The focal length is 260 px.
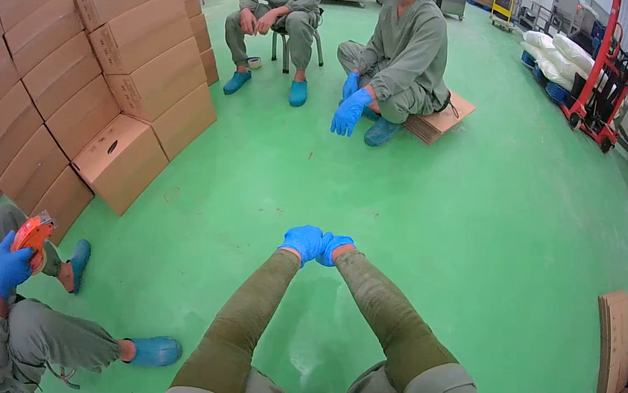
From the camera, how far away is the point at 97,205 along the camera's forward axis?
3.160ft

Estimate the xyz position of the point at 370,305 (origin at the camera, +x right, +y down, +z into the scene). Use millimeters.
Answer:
(91, 172, 385)

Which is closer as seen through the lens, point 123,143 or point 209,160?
point 123,143

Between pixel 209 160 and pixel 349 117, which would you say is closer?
pixel 349 117

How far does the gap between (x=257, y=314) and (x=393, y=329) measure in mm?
198

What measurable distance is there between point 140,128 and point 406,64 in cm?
109.3

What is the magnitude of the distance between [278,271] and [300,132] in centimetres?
94.3

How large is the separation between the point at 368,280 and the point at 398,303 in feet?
0.274

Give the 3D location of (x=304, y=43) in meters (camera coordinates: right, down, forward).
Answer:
(-0.037, -0.777, 1.168)

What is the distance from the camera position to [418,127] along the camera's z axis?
1178 millimetres

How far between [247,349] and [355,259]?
0.269 meters

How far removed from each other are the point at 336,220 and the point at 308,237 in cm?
42.3

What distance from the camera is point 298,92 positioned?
1.385m

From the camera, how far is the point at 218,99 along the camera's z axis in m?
1.465

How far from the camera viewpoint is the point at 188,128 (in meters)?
1.156

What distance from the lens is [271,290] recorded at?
0.395 metres

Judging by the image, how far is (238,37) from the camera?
1.284 meters

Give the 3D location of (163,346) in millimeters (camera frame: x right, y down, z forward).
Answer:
(-474, 483, 634)

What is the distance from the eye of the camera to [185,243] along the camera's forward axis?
899mm

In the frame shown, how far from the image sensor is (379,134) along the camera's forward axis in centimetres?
117.7
